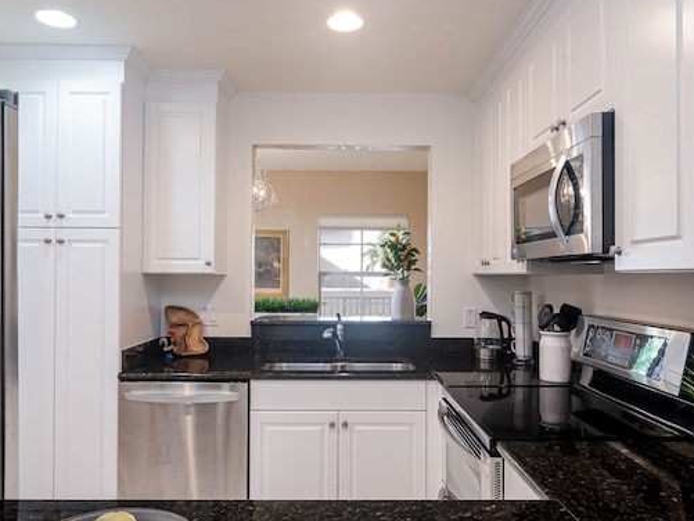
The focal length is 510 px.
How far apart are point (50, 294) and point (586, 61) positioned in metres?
2.43

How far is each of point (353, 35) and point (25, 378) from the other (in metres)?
2.18

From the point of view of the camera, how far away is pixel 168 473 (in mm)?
2400

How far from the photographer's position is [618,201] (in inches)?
56.4

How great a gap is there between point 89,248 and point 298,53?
136cm

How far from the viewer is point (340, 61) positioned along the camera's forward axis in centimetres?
255

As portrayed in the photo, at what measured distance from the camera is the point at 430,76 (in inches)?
108

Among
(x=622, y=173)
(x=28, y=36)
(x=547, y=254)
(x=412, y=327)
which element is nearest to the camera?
(x=622, y=173)

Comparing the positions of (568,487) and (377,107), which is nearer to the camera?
(568,487)

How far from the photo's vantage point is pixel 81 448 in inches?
94.8

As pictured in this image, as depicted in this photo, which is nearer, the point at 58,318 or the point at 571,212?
the point at 571,212

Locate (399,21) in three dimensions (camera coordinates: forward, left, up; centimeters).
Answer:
(213, -22, 99)

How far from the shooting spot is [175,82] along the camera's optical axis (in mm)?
2740

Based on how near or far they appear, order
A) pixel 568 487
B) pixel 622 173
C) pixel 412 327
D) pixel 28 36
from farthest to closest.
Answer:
pixel 412 327, pixel 28 36, pixel 622 173, pixel 568 487

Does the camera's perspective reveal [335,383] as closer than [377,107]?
Yes

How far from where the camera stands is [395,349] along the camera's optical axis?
3.04 meters

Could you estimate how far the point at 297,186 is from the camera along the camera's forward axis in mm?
6370

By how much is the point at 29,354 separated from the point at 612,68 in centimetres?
262

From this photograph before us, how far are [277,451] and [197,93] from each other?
1.89 meters

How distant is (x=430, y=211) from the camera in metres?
3.06

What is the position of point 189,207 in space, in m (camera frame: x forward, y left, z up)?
(2.74, 0.84, 0.29)

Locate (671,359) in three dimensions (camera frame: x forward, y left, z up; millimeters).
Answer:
(1509, -960, -293)

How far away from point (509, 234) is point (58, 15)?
215 cm
